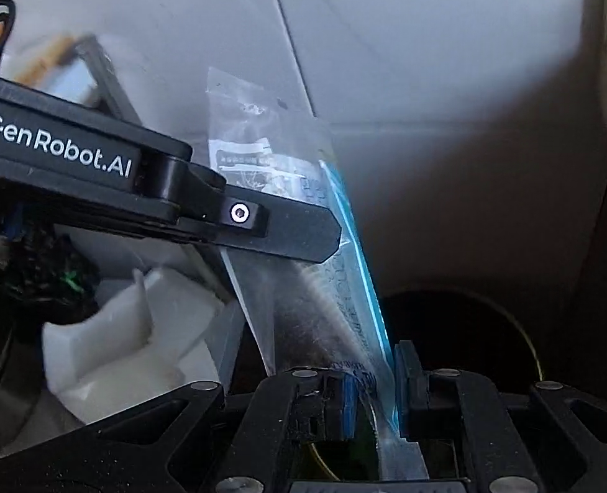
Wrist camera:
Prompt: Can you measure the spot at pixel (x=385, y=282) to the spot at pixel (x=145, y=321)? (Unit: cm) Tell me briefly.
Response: Approximately 27.5 cm.

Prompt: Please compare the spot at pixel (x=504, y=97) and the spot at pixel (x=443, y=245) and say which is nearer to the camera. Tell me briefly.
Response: The spot at pixel (x=504, y=97) is the nearer one.

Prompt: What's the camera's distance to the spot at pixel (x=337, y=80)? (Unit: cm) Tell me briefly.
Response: Somewhere near 31.4 cm.

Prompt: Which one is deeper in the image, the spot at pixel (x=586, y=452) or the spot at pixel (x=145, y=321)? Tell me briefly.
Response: The spot at pixel (x=145, y=321) is the farther one.

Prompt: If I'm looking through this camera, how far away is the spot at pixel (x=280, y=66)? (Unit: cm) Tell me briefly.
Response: The depth is 31.8 cm.

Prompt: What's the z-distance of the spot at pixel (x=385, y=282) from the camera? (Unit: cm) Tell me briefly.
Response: Roughly 49.2 cm from the viewpoint.

